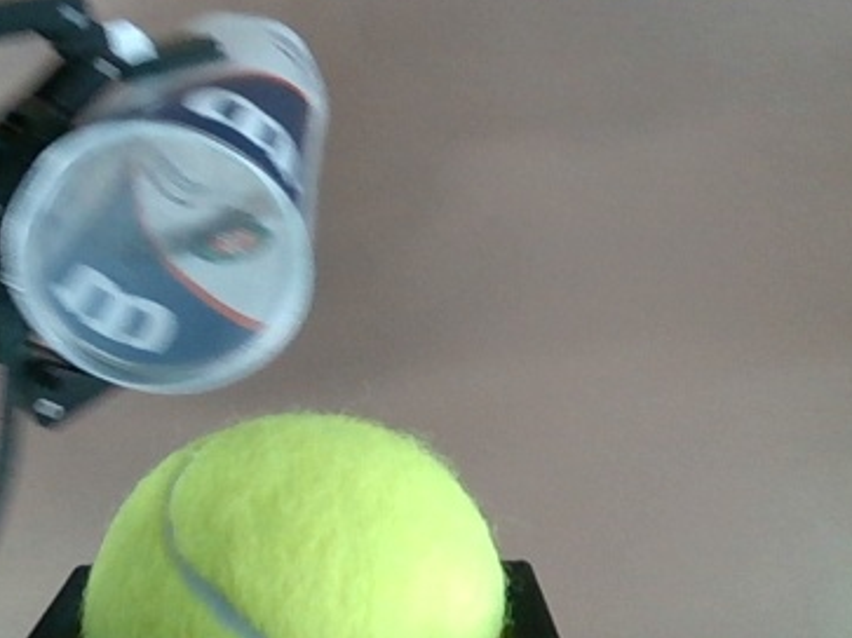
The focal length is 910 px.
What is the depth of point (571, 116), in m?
0.452
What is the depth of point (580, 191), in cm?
46.8
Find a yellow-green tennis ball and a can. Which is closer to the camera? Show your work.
Yellow-green tennis ball: at (296, 599), depth ≈ 11.8 cm
Can: at (156, 247), depth ≈ 29.0 cm
Comparison: 11.8 < 29.0
Closer: yellow-green tennis ball
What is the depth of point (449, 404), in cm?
53.2
